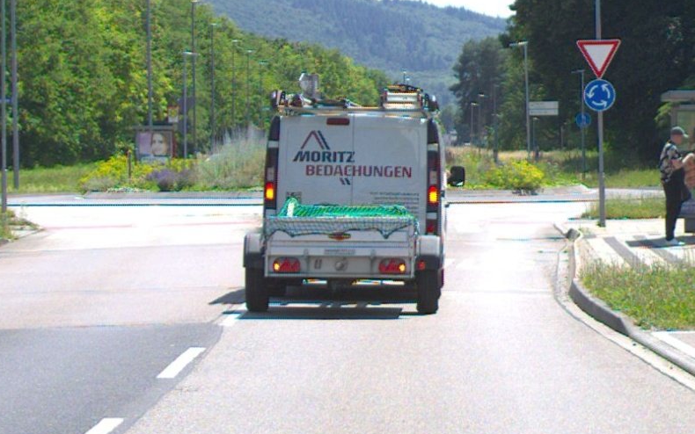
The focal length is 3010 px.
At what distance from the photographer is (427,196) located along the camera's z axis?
30.4 metres

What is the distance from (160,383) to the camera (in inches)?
790

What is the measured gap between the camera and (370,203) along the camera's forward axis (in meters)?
30.4

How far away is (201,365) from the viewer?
2161 cm

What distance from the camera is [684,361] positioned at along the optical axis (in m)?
21.8

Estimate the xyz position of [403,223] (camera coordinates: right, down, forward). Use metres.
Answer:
(0.50, 0.06, 26.84)

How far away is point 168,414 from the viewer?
57.9 feet

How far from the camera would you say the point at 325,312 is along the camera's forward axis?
96.1ft

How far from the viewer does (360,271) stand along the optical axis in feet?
88.4

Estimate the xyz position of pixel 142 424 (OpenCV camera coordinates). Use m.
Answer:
(-1.16, 1.17, 17.09)

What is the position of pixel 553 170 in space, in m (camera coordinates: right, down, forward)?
(5.43, -1.21, 79.29)

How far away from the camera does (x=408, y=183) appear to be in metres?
30.4
